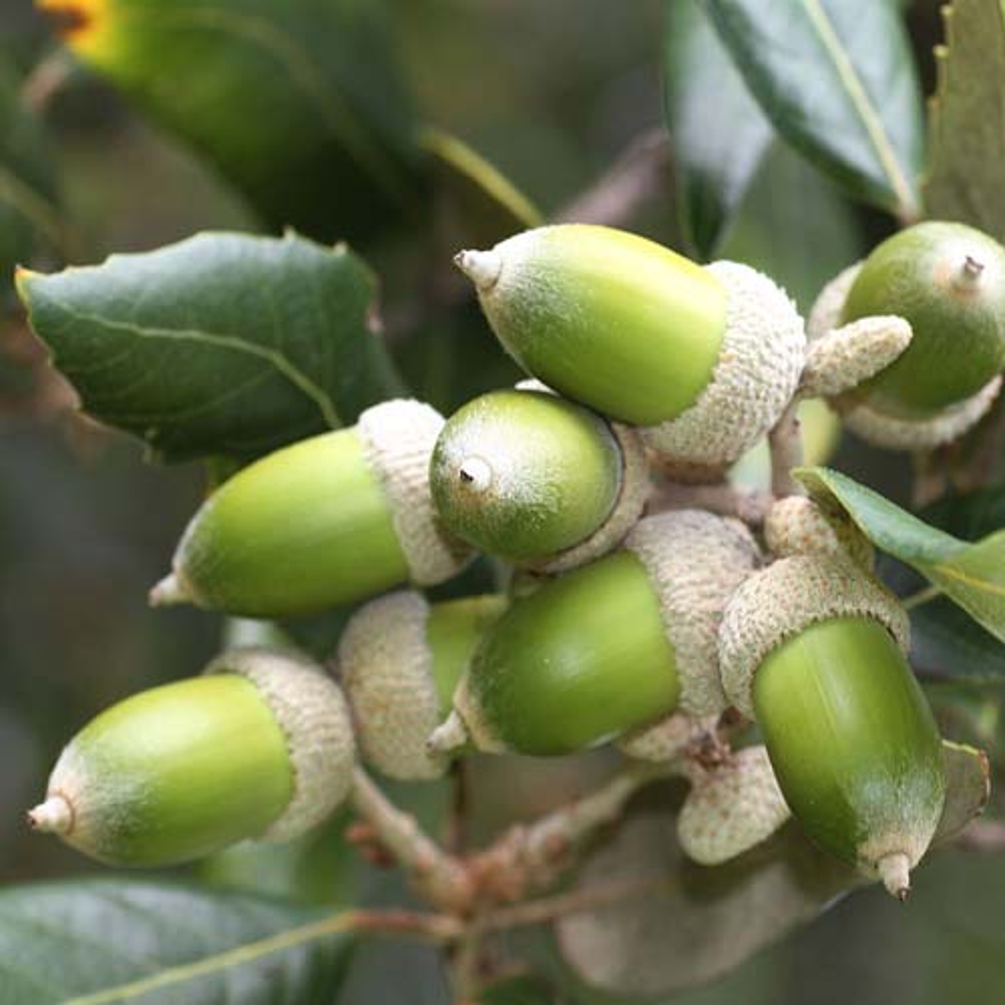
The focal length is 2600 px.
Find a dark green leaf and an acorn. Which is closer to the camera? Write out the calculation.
Dark green leaf: pixel (216, 342), depth ≈ 21.0 cm
Acorn: pixel (837, 712), depth ≈ 18.0 cm
Comparison: 18.0 < 21.0
Closer: acorn
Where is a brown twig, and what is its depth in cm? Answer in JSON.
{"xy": [555, 837], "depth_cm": 22.5}
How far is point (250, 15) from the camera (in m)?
0.263
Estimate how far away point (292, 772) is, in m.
0.202
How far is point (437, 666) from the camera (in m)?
0.204
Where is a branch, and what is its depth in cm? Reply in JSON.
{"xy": [413, 847], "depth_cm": 22.6}
